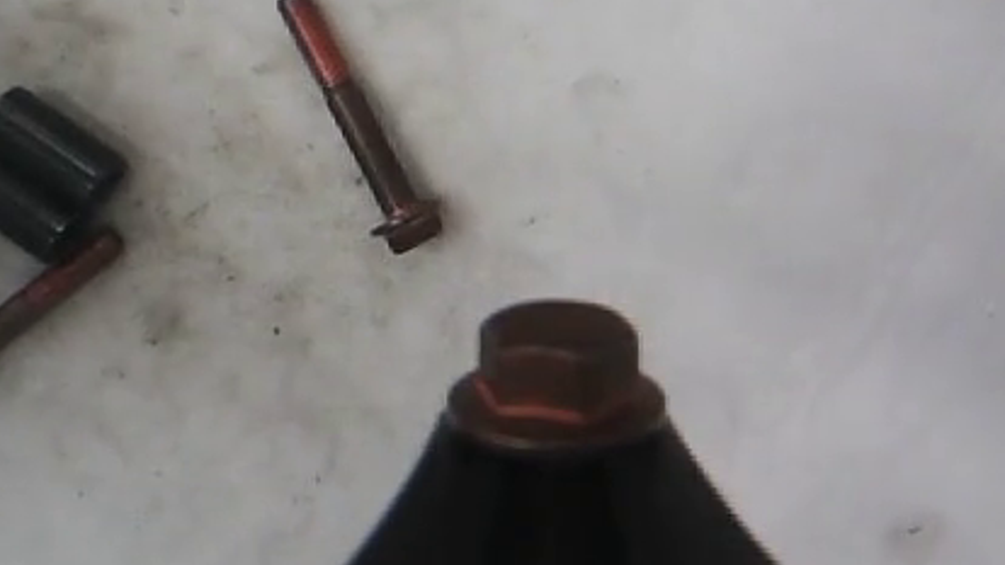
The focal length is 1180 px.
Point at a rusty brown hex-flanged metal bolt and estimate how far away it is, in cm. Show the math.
Position in the image: (557, 386)
Endpoints: (467, 377), (644, 377)
Size in the image = 644 - 467 = 177 px
Physical size ≈ 1.7 cm
Distance from the camera = focal length · physical size / size in the image = 1180 · 1.7 / 177 = 11.3 cm
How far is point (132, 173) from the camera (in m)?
0.33
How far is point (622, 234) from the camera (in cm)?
32.6
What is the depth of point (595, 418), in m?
0.11
